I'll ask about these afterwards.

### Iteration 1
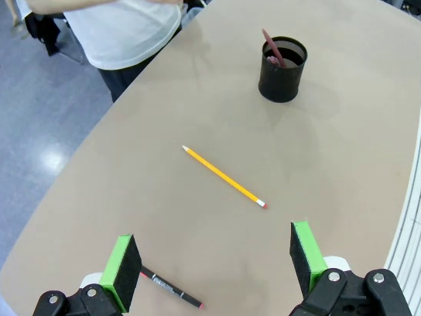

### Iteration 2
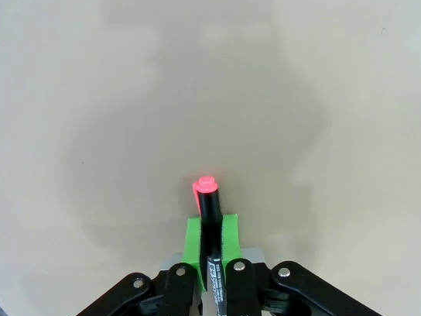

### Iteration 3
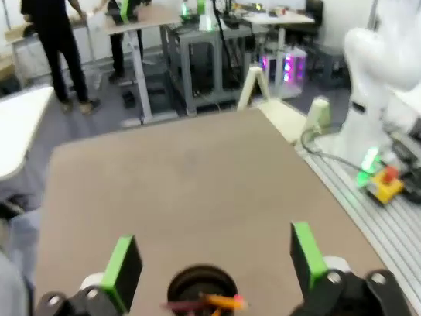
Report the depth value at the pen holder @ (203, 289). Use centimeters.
roughly 35.1 centimetres
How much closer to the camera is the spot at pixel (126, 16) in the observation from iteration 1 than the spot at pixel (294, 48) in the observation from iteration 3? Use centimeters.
202.8 centimetres
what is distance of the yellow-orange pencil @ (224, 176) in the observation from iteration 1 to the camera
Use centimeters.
roughly 47.4 centimetres
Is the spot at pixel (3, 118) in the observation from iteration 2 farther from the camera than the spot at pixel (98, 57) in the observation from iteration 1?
nope
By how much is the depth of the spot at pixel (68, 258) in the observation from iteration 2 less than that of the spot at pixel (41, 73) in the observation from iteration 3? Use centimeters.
317.3 centimetres
